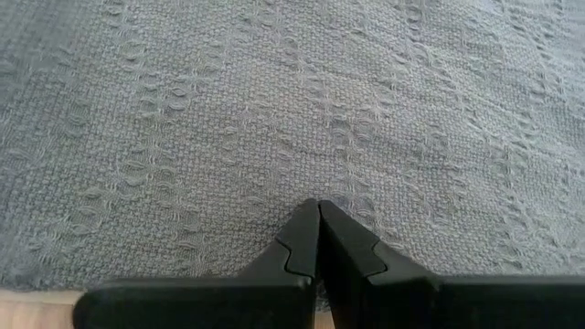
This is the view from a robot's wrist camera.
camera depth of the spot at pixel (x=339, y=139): 0.12 meters
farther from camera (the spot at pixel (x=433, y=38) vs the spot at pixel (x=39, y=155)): the spot at pixel (x=433, y=38)
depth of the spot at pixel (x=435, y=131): 0.13 meters
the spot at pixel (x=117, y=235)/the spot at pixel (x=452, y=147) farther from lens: the spot at pixel (x=452, y=147)
